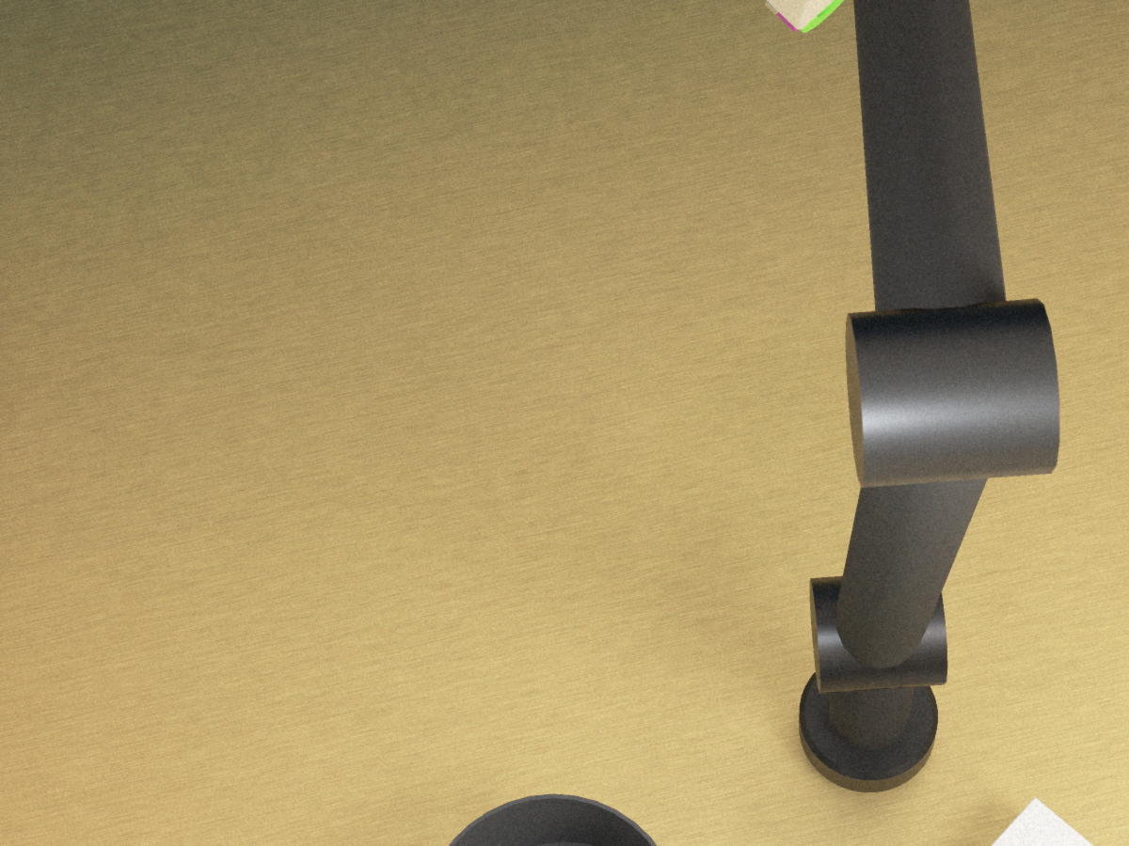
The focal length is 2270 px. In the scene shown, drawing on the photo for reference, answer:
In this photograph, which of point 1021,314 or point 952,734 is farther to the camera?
point 952,734

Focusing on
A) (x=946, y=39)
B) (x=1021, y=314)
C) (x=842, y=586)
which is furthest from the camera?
(x=842, y=586)

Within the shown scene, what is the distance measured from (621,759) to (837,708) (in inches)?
6.82

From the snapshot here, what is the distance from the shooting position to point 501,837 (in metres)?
1.543

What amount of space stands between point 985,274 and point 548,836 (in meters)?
0.724

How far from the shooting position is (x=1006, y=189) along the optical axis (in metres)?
1.798

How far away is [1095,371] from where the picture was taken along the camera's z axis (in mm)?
1718

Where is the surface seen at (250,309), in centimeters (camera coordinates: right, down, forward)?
(-24.9, -9.0, 180.5)

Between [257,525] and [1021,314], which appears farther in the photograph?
[257,525]

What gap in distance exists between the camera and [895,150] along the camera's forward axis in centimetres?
101.8

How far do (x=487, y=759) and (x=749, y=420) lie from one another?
32.8 cm

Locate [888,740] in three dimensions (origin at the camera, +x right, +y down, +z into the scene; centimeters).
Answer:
(22.1, 21.7, 155.0)

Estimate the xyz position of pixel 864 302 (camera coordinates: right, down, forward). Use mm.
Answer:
(232, -94, 1762)

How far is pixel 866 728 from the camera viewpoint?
1522 mm

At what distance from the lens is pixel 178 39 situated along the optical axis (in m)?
1.933

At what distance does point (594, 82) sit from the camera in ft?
6.161

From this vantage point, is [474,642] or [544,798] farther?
[474,642]

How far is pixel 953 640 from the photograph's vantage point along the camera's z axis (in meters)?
1.630

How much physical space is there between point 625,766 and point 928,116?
707mm

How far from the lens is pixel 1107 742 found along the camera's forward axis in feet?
5.204

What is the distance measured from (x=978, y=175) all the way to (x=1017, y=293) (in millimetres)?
763

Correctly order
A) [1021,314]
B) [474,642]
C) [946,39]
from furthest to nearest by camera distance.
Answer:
[474,642]
[946,39]
[1021,314]

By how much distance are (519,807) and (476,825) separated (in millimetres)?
32
